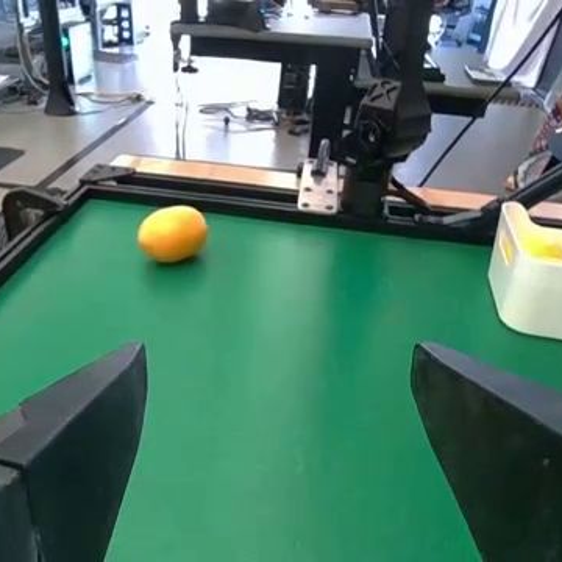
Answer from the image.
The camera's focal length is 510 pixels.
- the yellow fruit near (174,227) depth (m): 0.536
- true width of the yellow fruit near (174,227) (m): 0.074
